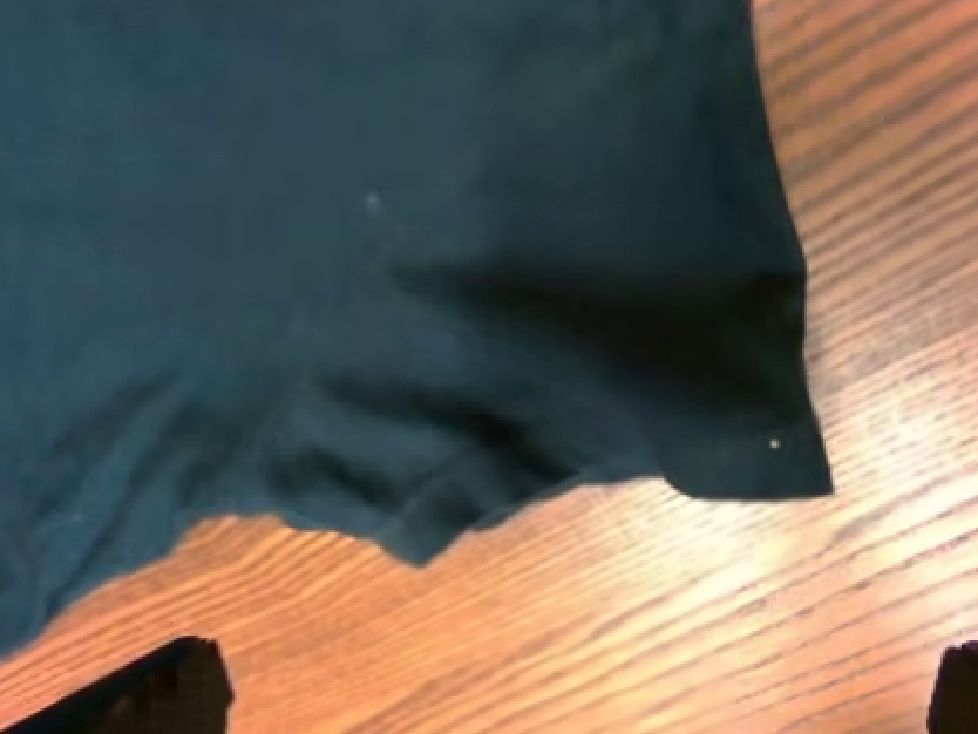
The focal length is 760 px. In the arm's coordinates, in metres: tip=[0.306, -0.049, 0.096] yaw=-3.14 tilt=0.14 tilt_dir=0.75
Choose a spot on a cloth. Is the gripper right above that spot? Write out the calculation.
Cloth: pixel (317, 252)
Spot straight below the gripper: (625, 333)
Gap right in the picture ≈ -0.076 m
Gap up in the picture ≈ 0.017 m
Picture right, in the arm's axes = (cos(yaw), sin(yaw)) = (cos(-3.14), sin(-3.14)) = (-1.000, -0.002)
Picture up, in the arm's axes = (-sin(yaw), cos(yaw)) = (0.002, -1.000)
Move = gap right * picture right + gap up * picture up = -0.076 * (-1.000, -0.002) + 0.017 * (0.002, -1.000) = (0.076, -0.017) m
Target = tip + move = (0.306, -0.049) + (0.076, -0.017) = (0.382, -0.066) m
Distance to move = sqrt(0.076^2 + (-0.017)^2) = 0.078 m
Lined up (within 0.02 m)? 0.078 >= 0.02, so no
